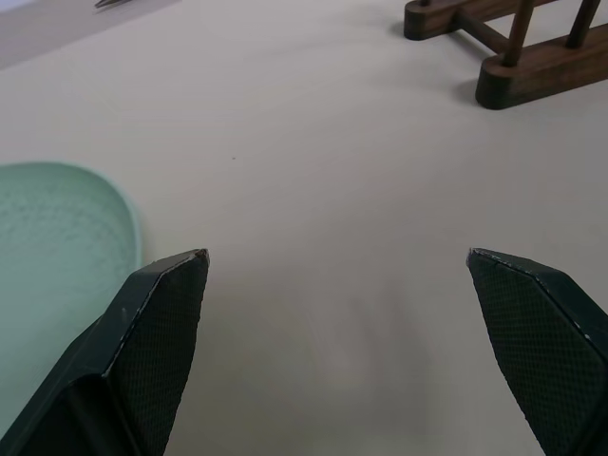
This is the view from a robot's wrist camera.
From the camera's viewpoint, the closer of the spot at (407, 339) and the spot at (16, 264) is the spot at (407, 339).
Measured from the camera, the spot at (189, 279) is 3 inches away.
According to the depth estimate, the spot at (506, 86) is 8 inches from the camera.
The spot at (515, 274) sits 3 inches from the camera.
